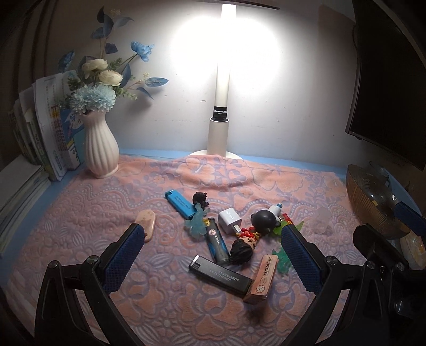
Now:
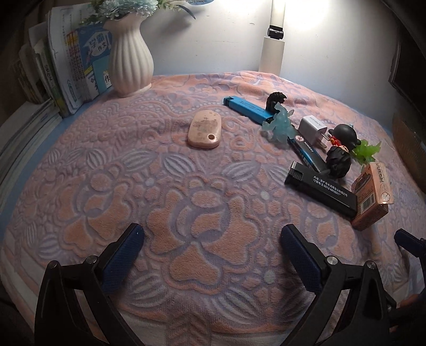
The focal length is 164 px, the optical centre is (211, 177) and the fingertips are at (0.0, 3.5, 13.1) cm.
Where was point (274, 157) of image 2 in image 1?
[187, 250]
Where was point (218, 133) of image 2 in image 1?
[150, 231]
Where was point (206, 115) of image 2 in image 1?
[145, 215]
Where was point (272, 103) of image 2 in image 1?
[195, 203]
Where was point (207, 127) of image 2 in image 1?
[144, 226]
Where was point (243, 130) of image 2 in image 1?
[170, 227]
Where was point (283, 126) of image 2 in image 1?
[197, 226]
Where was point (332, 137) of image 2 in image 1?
[244, 228]
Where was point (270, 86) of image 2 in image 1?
[209, 171]
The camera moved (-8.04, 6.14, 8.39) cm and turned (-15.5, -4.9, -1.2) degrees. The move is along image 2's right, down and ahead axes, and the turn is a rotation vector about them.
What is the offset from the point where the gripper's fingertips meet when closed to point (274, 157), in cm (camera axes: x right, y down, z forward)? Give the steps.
Match in image 1: (187, 250)
Lens distortion: too large to triangulate
Estimated depth: about 15.7 cm
Right of the camera: about 6.4 cm
Down from the camera: about -2.0 cm
From the fingertips = (right, down, depth) - fingertips = (6.4, -2.0, 15.7) - (0.0, 3.5, 13.1) = (6.4, -5.5, 2.6) cm
Would the fingertips close on that exact spot? no
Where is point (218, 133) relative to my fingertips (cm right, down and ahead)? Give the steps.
Match in image 1: (150, 231)
Lens distortion: too large to triangulate
Estimated depth: about 16.7 cm
Right of the camera = (x - centre x) * depth / focal length = (218 - 211) * 16.7 / 164 = 0.7 cm
Down from the camera = (y - centre y) * depth / focal length = (133 - 177) * 16.7 / 164 = -4.5 cm
From the fingertips = (right, down, depth) - fingertips = (0.7, -4.5, 16.7) - (0.0, 3.5, 13.1) = (0.7, -8.0, 3.6) cm
Would the fingertips close on that exact spot? no
